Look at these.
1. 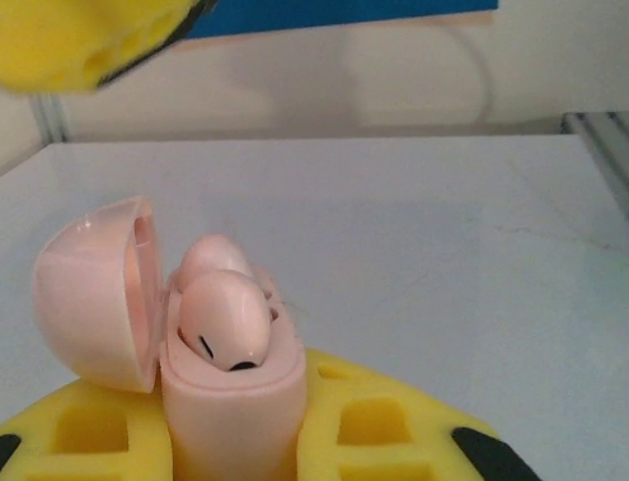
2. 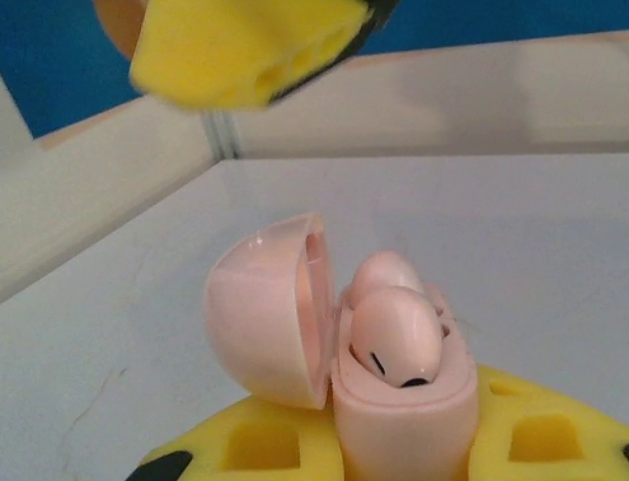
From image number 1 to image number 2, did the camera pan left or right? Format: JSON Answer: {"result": "left"}
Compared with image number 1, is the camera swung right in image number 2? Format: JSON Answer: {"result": "no"}
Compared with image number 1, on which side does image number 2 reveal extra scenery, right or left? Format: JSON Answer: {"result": "left"}
